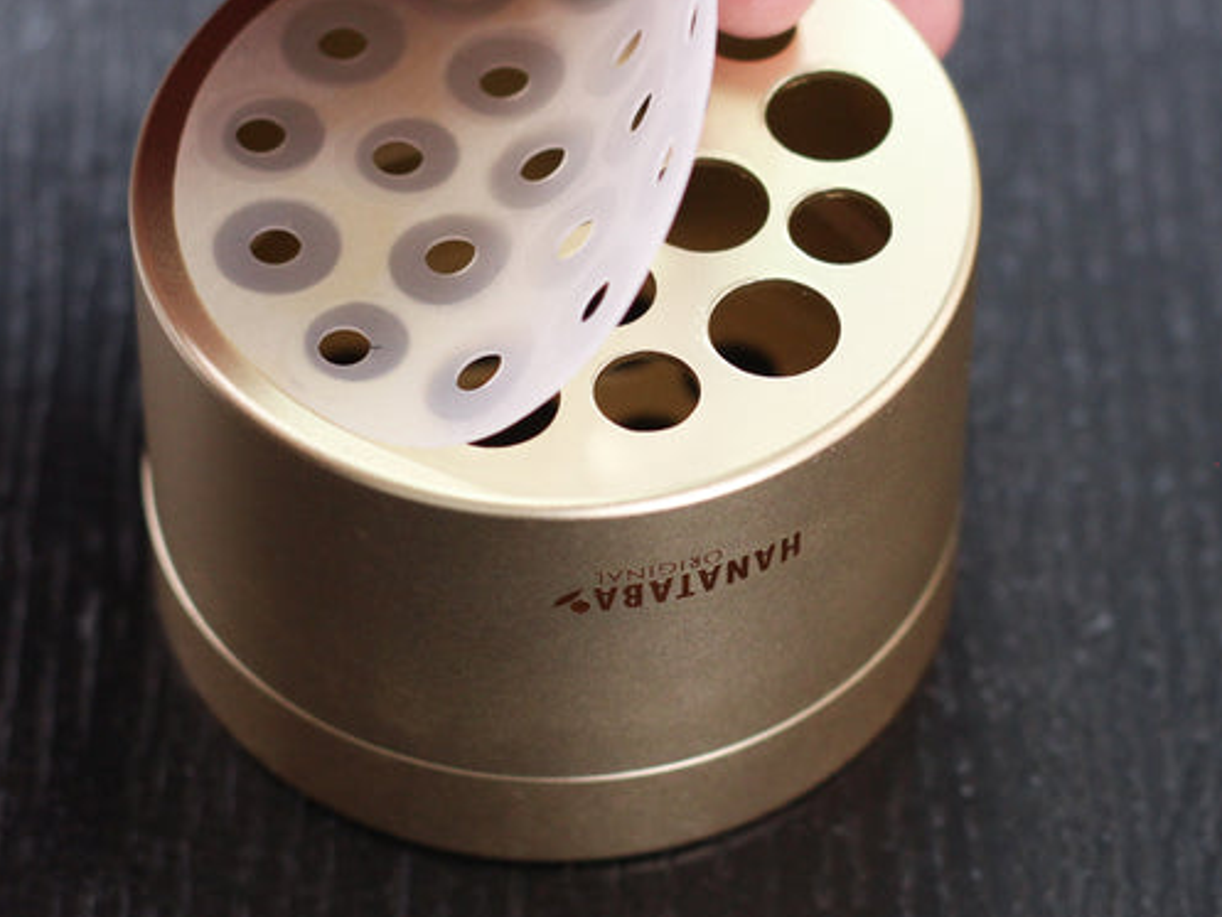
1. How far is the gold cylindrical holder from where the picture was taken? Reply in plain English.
The estimated depth of the gold cylindrical holder from the camera is 26.3cm.
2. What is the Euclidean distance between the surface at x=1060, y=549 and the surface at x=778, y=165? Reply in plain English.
The surface at x=778, y=165 lies at a distance from the surface at x=1060, y=549 of about 5.1cm.
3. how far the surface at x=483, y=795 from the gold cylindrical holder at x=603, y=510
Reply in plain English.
Between the surface at x=483, y=795 and the gold cylindrical holder at x=603, y=510, the distance is 3.5cm.
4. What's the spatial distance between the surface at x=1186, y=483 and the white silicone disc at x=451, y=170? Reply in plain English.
The estimated distance from the white silicone disc at x=451, y=170 to the surface at x=1186, y=483 is 7.8cm.
